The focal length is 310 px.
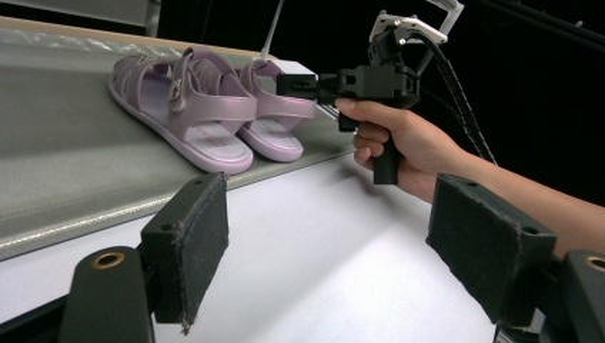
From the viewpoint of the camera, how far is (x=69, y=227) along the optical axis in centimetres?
16.3

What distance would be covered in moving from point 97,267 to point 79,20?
1.80 metres

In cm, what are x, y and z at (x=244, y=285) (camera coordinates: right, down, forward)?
(-3.5, 6.8, 18.5)

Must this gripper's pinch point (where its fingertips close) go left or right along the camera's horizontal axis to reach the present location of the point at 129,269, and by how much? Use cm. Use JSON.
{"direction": "left", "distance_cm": 4.3}

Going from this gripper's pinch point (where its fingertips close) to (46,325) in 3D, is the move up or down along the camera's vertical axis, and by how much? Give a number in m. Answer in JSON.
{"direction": "down", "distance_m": 0.020}

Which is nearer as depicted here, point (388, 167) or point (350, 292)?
point (350, 292)

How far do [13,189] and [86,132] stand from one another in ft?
0.23

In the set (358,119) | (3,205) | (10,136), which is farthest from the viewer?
(358,119)

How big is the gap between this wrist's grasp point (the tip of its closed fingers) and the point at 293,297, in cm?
10.6

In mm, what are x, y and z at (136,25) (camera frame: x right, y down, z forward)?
(-803, -708, 1484)

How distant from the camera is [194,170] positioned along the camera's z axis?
243mm

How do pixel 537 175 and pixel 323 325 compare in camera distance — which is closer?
pixel 323 325

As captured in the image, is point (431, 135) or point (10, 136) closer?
point (10, 136)

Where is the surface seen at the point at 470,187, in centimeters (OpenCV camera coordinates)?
(4.9, 0.5, 9.0)

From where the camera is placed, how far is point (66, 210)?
17.2 centimetres

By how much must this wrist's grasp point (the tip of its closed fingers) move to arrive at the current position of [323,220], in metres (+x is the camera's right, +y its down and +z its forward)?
(0.008, 0.034, 0.150)

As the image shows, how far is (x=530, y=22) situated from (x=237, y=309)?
1.29 metres

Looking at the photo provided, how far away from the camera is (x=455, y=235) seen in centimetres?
9.1

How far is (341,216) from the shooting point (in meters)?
0.28

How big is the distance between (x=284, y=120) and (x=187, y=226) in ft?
0.84

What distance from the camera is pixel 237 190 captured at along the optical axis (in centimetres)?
25.1

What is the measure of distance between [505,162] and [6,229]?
4.370 feet

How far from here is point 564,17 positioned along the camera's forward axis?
999 mm

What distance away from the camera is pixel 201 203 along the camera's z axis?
81mm

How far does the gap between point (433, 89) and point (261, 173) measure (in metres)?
1.13

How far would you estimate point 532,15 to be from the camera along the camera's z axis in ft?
3.33

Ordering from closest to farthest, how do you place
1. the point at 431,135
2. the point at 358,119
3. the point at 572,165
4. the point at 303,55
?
the point at 431,135
the point at 358,119
the point at 572,165
the point at 303,55
